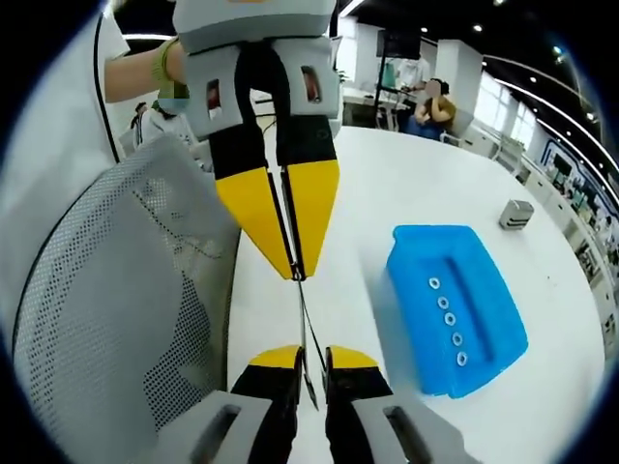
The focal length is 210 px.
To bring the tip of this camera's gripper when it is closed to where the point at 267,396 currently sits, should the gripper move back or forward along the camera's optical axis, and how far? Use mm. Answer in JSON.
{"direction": "back", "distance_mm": 72}

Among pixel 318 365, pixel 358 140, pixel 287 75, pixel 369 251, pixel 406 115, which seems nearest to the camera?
pixel 287 75

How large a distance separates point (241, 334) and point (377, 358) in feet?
0.403

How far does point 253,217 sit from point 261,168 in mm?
19

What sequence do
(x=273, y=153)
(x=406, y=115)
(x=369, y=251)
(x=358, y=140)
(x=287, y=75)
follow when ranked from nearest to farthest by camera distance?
(x=287, y=75) → (x=369, y=251) → (x=273, y=153) → (x=358, y=140) → (x=406, y=115)

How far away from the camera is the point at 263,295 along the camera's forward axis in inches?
7.60

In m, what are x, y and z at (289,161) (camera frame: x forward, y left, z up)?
(0.071, 0.008, 0.032)

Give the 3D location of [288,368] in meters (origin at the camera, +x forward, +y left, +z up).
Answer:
(0.072, 0.010, -0.050)

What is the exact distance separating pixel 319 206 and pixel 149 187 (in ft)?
0.596

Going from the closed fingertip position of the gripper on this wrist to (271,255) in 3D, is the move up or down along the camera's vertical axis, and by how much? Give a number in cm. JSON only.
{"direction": "up", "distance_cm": 5.8}

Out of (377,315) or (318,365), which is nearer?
(318,365)

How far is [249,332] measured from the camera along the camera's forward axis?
0.547 ft

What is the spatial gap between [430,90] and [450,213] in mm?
1932

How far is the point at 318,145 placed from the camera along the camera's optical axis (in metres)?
0.072

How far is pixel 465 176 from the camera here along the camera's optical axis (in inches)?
17.06

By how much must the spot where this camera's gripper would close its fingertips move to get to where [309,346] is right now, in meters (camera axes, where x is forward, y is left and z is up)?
(0.036, 0.007, -0.024)

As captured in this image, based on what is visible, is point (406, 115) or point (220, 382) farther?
point (406, 115)

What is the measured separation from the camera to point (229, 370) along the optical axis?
141 mm

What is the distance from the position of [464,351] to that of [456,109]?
2.350 meters

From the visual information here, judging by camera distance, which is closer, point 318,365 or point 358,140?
point 318,365

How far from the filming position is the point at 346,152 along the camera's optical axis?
437 millimetres

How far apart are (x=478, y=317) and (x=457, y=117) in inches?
88.78

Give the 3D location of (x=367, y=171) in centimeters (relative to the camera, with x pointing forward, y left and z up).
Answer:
(37.3, -10.7, 14.9)

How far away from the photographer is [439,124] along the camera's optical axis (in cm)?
138.0

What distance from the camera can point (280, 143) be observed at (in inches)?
2.91

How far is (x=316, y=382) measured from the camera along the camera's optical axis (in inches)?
5.50

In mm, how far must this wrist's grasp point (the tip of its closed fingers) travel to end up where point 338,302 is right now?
70
